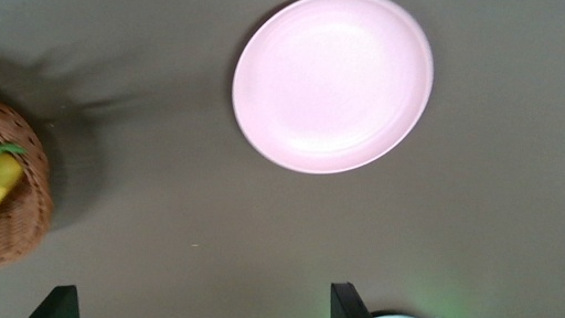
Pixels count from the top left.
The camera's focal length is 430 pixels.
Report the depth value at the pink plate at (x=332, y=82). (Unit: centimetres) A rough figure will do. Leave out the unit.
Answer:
44
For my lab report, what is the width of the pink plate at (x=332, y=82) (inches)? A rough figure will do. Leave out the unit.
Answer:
8
